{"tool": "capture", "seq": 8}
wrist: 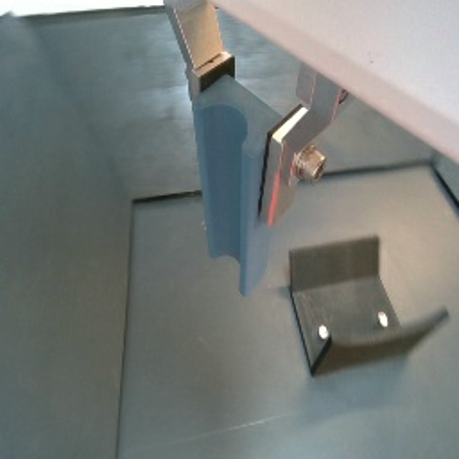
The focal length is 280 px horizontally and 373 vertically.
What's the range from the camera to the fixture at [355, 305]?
34.4 cm
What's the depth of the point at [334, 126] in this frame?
44.7 cm
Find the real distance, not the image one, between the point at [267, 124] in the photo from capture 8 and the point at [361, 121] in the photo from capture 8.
40.4 cm
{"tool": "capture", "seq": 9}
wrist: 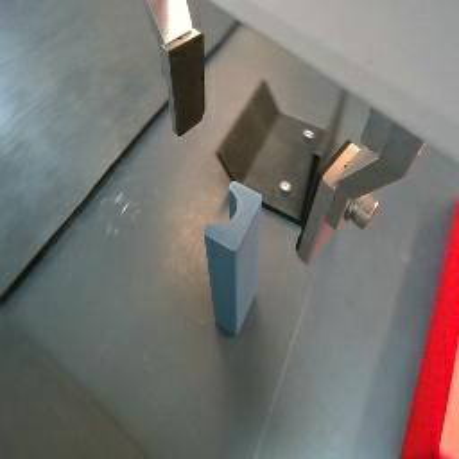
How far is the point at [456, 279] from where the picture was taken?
23.3 cm
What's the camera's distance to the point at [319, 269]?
27.3 cm
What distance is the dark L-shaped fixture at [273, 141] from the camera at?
35.0 cm
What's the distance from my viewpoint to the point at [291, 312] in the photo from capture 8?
34.7 cm
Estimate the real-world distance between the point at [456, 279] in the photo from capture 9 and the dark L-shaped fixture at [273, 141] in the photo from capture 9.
21.1 cm
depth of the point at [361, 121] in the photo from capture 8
45.2 cm
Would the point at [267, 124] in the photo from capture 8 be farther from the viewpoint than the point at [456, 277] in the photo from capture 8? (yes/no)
no
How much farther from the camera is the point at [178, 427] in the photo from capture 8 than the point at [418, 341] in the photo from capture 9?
4.9 cm
